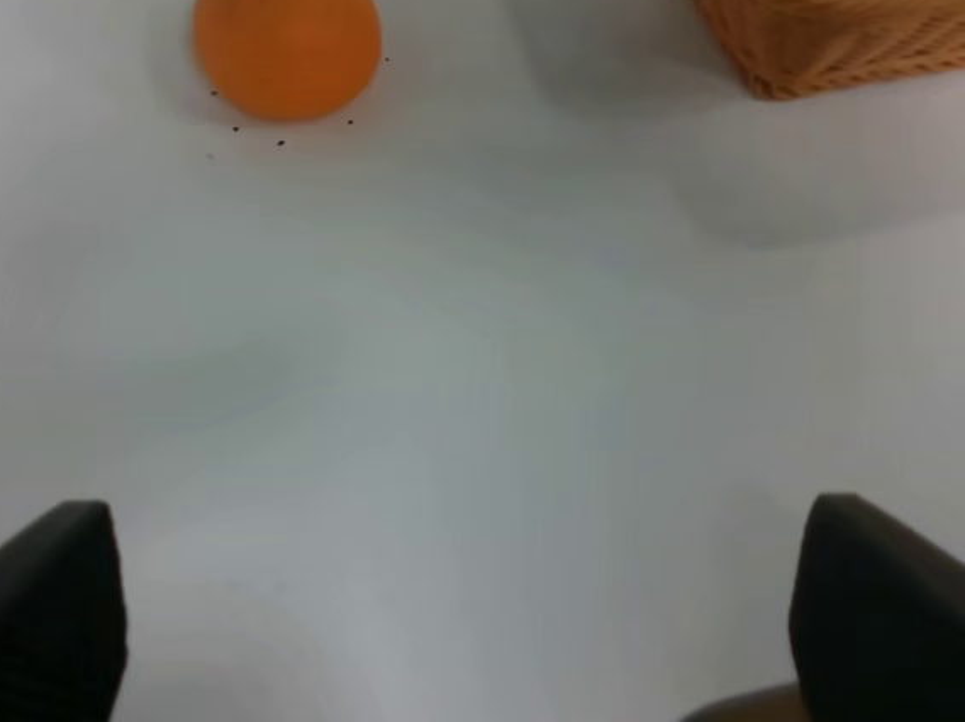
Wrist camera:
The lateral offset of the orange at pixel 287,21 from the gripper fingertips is 61 mm left.
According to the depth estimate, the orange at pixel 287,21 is 427 mm from the camera.
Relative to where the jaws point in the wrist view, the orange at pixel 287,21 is 23 mm up.
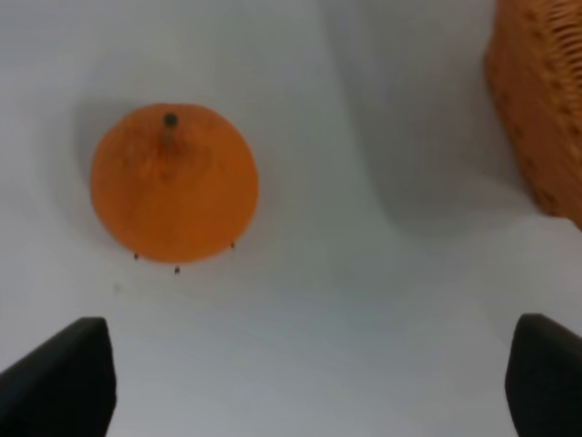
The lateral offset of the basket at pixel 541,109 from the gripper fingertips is 111 mm right.
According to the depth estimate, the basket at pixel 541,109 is 257 mm from the camera.
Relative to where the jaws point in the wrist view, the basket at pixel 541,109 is 23 mm up.
